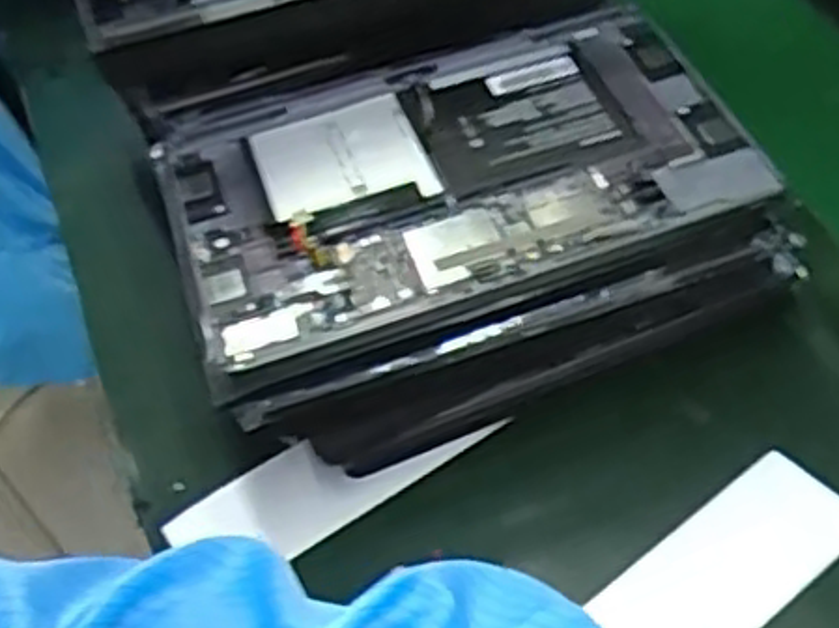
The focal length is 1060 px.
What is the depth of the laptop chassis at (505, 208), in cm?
49.9
